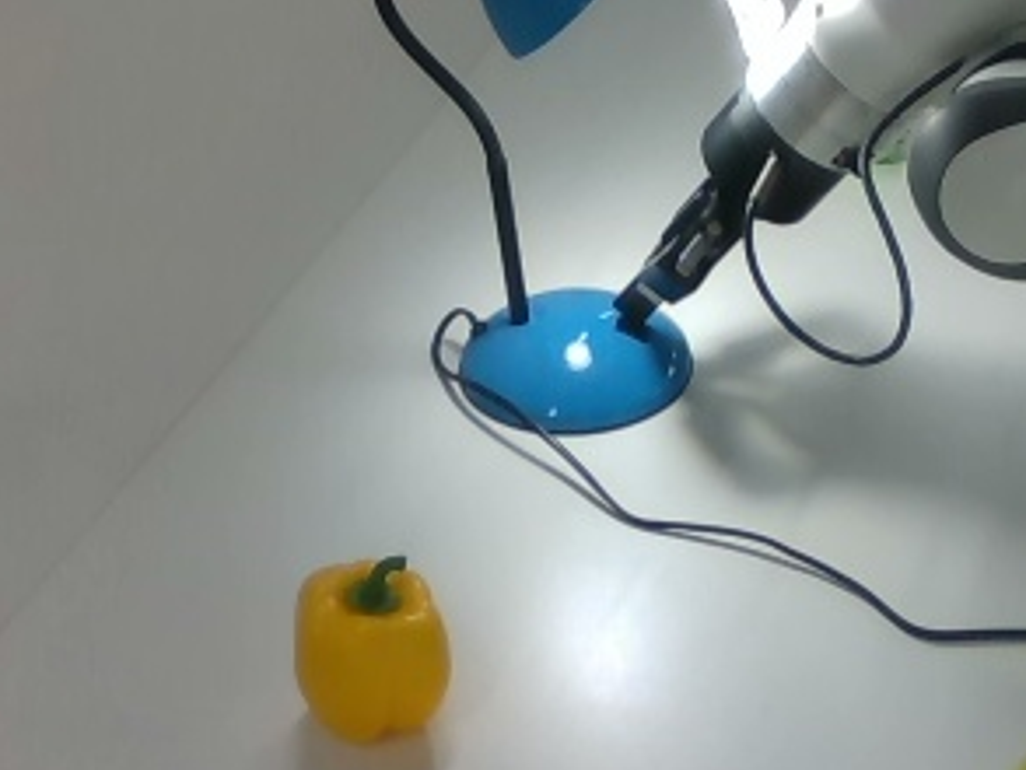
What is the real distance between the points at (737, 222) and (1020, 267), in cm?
19.7
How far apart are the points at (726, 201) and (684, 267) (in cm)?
4.3
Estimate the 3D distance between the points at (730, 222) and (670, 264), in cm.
3.9
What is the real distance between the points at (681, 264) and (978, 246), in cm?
20.5
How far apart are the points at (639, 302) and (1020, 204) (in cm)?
30.9
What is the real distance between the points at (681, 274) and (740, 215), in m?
0.04
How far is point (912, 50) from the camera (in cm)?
105.5
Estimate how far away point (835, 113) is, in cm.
108.7
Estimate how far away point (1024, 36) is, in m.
1.04
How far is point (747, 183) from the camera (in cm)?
113.6
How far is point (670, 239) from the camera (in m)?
1.20
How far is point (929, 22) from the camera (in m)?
1.04
